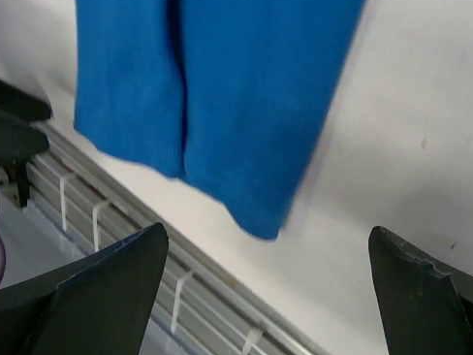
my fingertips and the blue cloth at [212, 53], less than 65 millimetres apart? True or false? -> False
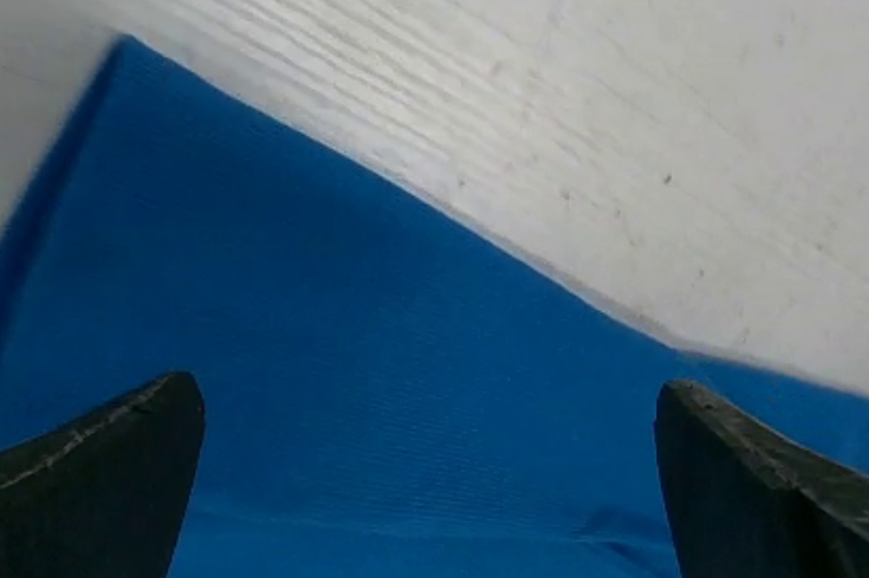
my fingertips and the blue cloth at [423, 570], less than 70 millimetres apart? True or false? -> False
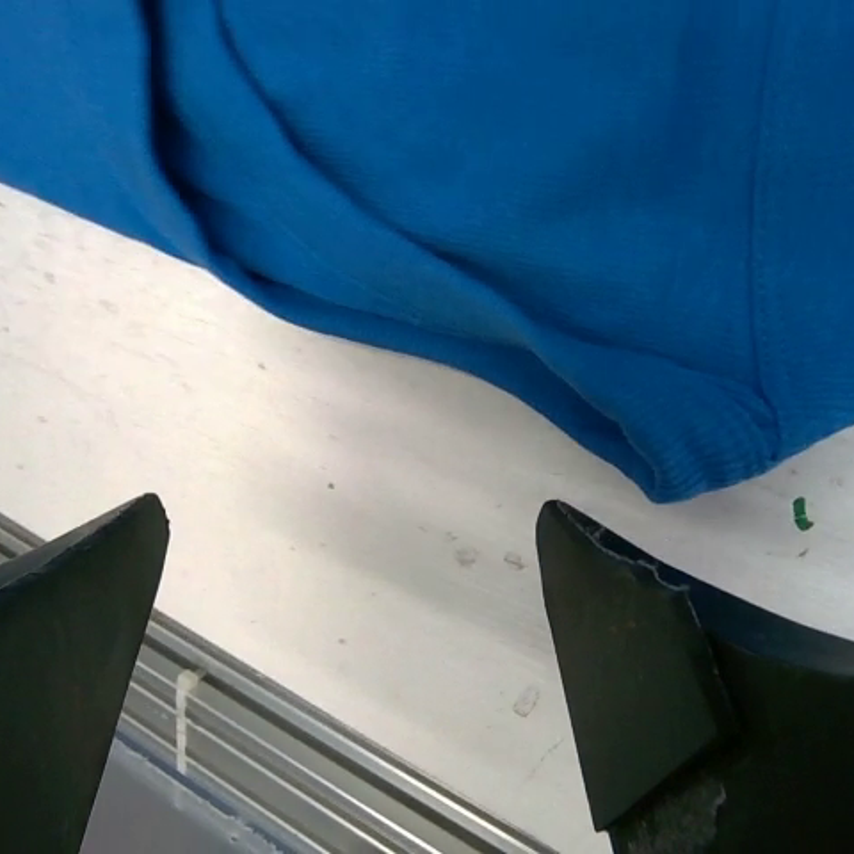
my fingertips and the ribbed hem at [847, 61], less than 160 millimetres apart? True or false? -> True
